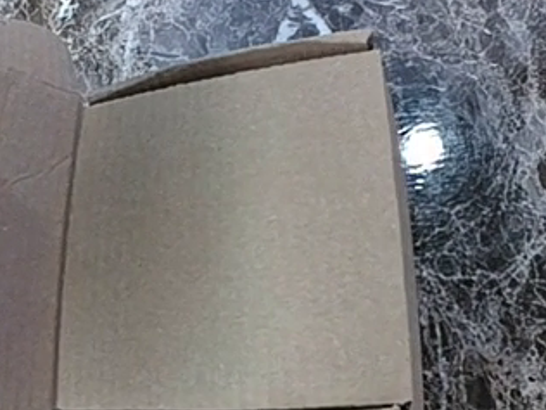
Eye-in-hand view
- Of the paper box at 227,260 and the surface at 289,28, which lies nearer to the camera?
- The paper box at 227,260, I think.
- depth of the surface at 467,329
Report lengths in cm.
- About 19 centimetres.
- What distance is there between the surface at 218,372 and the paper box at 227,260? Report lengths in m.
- My estimate is 0.03 metres.
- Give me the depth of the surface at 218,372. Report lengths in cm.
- 16 centimetres from the camera.
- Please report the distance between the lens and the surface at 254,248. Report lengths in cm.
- Roughly 17 centimetres.
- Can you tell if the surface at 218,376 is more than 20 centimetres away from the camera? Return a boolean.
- False
